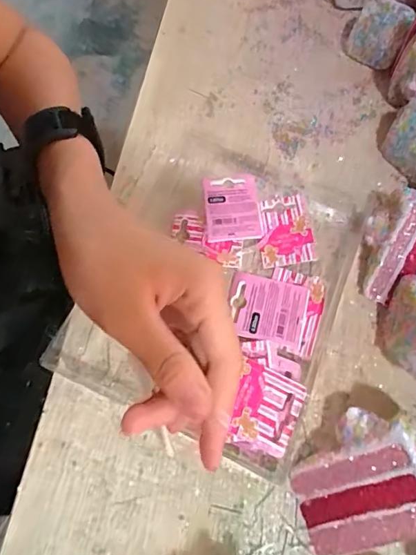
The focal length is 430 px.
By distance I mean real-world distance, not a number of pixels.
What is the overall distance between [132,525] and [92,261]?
0.597ft

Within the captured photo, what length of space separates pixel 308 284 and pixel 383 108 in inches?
8.05

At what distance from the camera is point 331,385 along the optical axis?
0.326 metres

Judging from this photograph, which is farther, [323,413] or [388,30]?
[388,30]

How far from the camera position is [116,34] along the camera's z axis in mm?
1376

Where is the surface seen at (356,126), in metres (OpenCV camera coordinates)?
(0.144, -0.145, 0.387)

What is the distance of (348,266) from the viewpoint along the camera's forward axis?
347mm

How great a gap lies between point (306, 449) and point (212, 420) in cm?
13.1

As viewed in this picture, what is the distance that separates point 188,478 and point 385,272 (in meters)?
0.192

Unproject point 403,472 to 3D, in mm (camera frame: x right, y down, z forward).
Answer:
(108, 102, 255)

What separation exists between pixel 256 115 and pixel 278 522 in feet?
1.041

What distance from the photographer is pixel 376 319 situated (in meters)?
0.336

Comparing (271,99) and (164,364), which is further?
(271,99)

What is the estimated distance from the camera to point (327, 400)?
0.323 meters

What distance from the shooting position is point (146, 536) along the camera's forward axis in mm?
310

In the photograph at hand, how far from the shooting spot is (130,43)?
4.447ft

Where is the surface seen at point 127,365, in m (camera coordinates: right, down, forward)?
(-0.056, 0.058, 0.339)

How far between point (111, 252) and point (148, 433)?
0.157 m

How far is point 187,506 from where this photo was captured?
31.3cm

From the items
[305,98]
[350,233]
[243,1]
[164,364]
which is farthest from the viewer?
[243,1]

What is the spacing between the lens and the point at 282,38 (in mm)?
427

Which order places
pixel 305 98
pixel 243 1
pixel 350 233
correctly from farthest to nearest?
pixel 243 1
pixel 305 98
pixel 350 233

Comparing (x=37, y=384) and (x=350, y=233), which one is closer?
(x=350, y=233)
